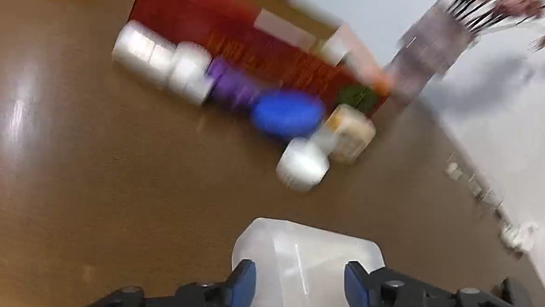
1. How far apart are the white cap seen at (x=303, y=165) and the blue lid seen at (x=287, y=115) in real space, point to point (centimeters)? Answer in a sentence.
That's roughly 5.2cm.
2. Does the white cap seen at (x=303, y=165) fit in 2cm of space side to side? (Y/N)
N
3. Before the grasp: does the blue lid seen at (x=287, y=115) fit within a 10cm grip aperture? (Y/N)
Y
